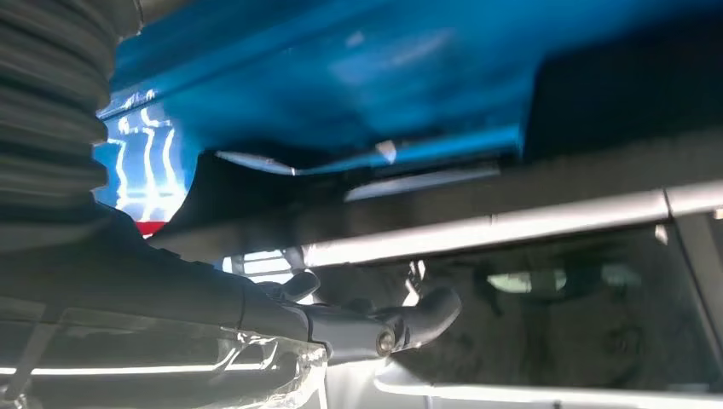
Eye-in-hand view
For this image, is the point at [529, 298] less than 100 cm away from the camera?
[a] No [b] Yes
[b] Yes
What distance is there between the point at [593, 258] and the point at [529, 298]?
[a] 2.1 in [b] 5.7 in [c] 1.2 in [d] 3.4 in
[b] 5.7 in
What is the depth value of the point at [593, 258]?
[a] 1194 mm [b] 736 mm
[b] 736 mm
